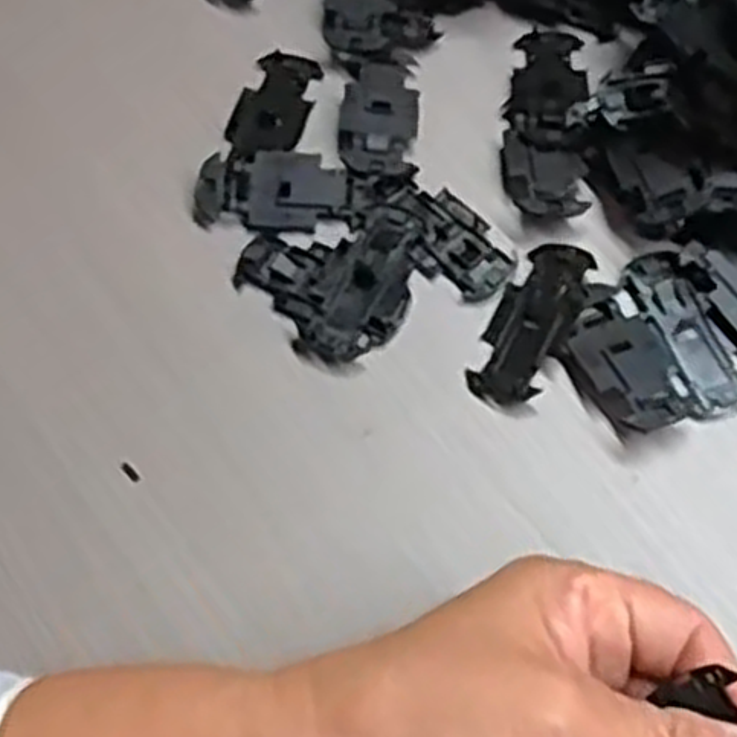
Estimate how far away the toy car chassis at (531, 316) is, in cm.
40.9
